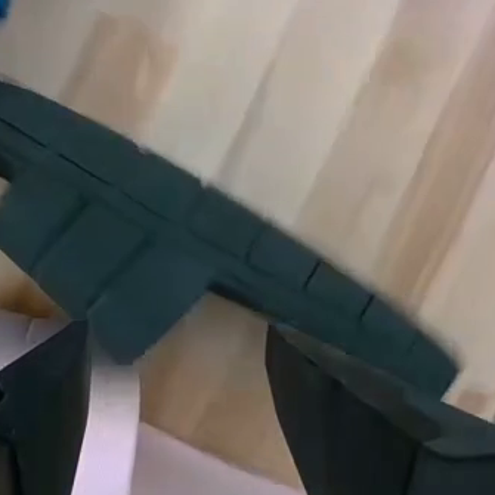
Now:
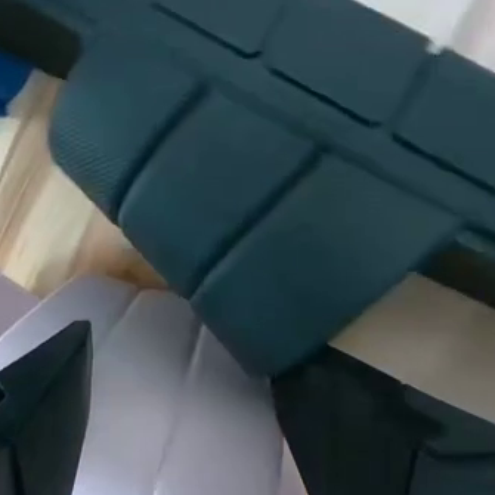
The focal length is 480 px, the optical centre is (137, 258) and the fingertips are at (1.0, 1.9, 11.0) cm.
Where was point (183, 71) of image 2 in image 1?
[72, 188]
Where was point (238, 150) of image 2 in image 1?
[105, 235]
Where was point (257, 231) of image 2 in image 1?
[117, 281]
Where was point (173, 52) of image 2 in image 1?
[70, 180]
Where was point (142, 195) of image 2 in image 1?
[51, 261]
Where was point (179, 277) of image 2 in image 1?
[76, 306]
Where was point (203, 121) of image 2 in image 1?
[84, 218]
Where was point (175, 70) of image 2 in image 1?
[67, 187]
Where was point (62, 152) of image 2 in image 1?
out of view
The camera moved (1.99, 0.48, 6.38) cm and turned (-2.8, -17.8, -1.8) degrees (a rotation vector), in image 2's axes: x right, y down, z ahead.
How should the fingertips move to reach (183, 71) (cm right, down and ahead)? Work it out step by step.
Match in image 1: (72, 188)
Lens distortion: small
With the camera's turn undone = (72, 188) rotated by (2.8, 17.8, 1.8) degrees = (225, 163)
Shift in y = 163 − 71 = 92 px
Pixels from centre = 163 − 258 = -95 px
Depth = (focal length × move down − pixels from centre × move ahead) ÷ shift = (480 × 0.48 − (-95) × 6.38) ÷ 92 = (230.4 − (-606.1)) ÷ 92 = 836.5 ÷ 92 = 9.1 cm
Right of the camera = (x − centre x) × depth ÷ focal length = (183 − 137) × 9.1 ÷ 480 = 0.9 cm
Down from the camera = (y − centre y) × depth ÷ focal length = (71 − 258) × 9.1 ÷ 480 = -3.5 cm
From the fingertips = (right, down, depth) − fingertips = (0.9, -3.5, 9.1) − (1.0, 1.9, 11.0) = (-0.1, -5.4, -1.9) cm
Would closing now pinch that exact spot? no
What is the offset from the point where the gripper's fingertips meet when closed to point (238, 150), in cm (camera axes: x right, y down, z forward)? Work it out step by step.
Match in image 1: (105, 235)
Lens distortion: small
With the camera's turn undone = (105, 235) rotated by (2.8, 17.8, 1.8) degrees = (258, 212)
Shift in y = 212 − 150 = 62 px
Pixels from centre = 212 − 258 = -46 px
Depth = (focal length × move down − pixels from centre × move ahead) ÷ shift = (480 × 0.48 − (-46) × 6.38) ÷ 62 = (230.4 − (-293.48)) ÷ 62 = 523.88 ÷ 62 = 8.4 cm
Right of the camera = (x − centre x) × depth ÷ focal length = (238 − 137) × 8.4 ÷ 480 = 1.8 cm
Down from the camera = (y − centre y) × depth ÷ focal length = (150 − 258) × 8.4 ÷ 480 = -1.9 cm
From the fingertips = (right, down, depth) − fingertips = (1.8, -1.9, 8.4) − (1.0, 1.9, 11.0) = (0.8, -3.8, -2.6) cm
Would closing now pinch that exact spot? no
